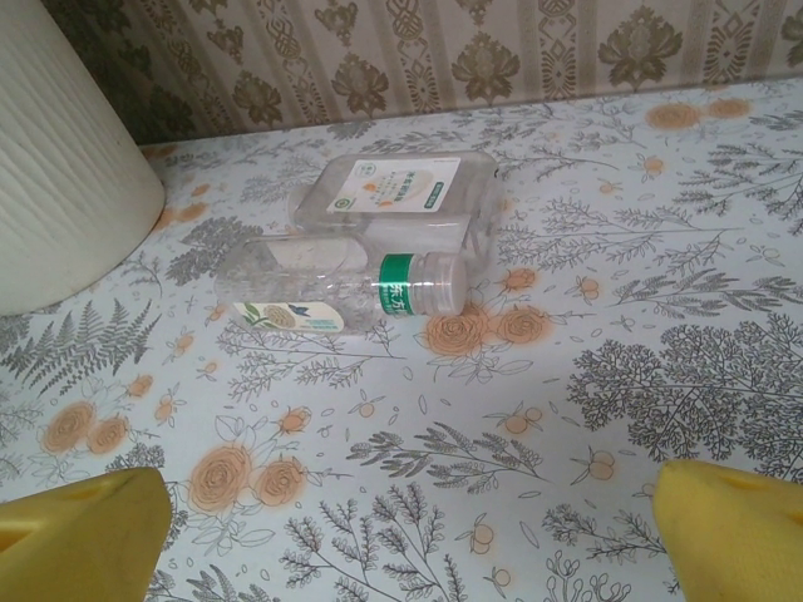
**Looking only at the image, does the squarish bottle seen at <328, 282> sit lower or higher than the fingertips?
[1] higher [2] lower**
[1]

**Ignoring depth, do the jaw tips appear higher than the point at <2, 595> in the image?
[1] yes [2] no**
[1]

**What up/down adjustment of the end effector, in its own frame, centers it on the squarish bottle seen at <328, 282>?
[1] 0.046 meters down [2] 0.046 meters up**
[1]

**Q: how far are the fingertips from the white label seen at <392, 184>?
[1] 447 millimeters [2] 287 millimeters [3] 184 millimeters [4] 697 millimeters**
[2]

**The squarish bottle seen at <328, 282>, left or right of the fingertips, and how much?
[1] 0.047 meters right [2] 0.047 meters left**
[2]

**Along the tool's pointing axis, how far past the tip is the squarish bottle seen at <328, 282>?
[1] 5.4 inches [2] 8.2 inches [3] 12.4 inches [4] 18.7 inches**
[2]

